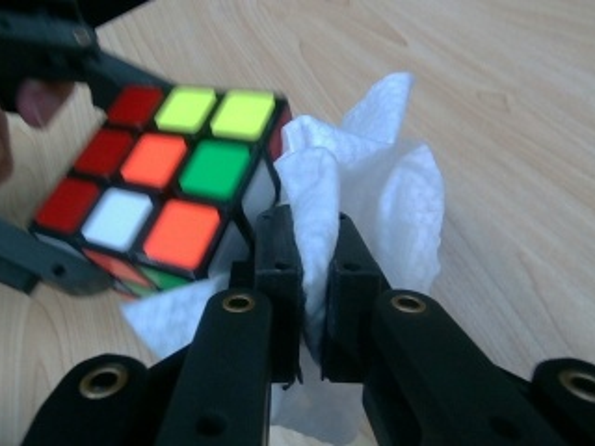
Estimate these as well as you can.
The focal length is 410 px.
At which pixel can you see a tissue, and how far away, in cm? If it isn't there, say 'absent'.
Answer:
(378, 196), 11.2 centimeters
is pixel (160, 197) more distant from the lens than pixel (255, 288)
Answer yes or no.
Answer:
Yes
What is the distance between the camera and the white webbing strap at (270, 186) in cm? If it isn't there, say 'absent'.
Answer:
absent
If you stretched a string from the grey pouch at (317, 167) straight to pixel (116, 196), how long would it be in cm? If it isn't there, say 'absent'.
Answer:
absent
